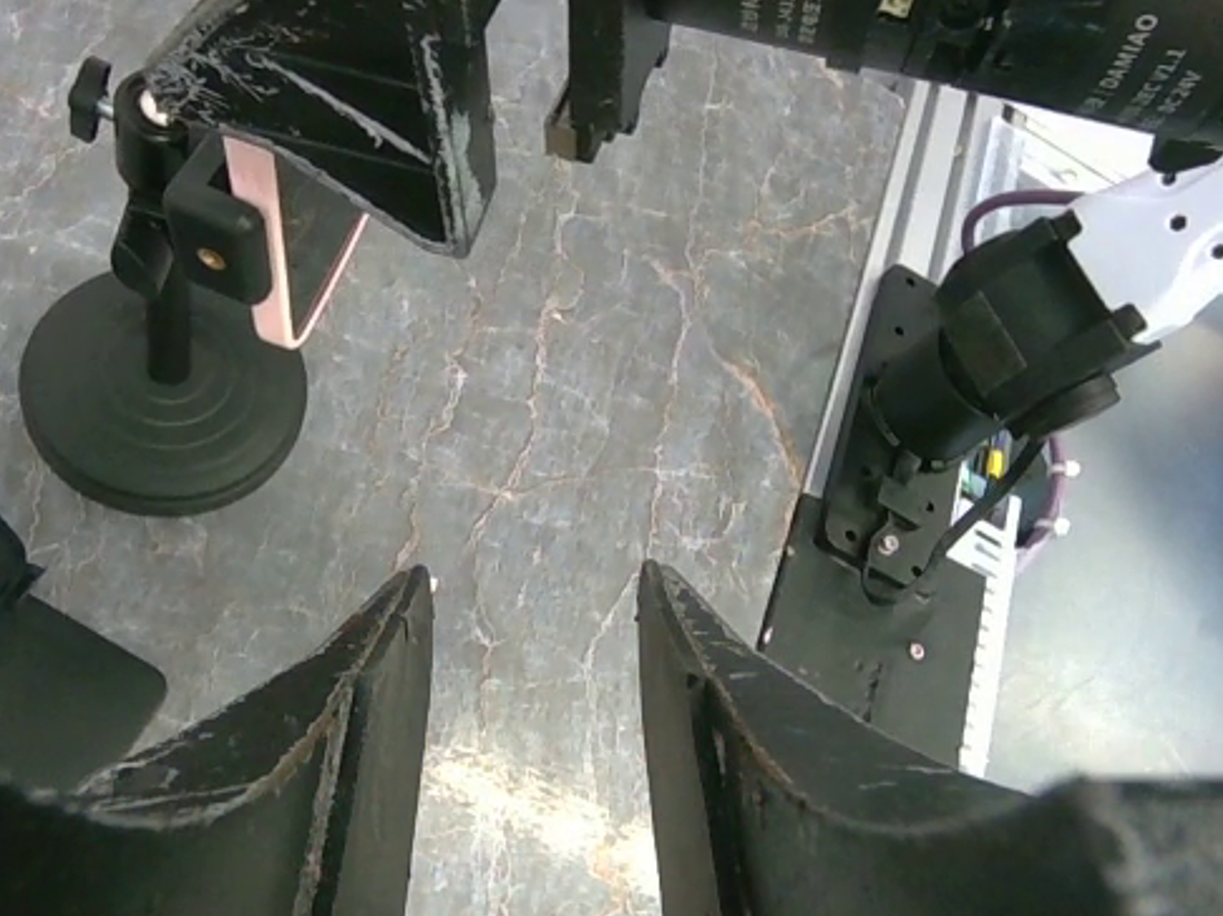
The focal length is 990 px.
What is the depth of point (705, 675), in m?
0.10
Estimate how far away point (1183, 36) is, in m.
0.14
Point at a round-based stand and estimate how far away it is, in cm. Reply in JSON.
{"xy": [142, 446], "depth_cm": 38.5}
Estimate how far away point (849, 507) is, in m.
0.50
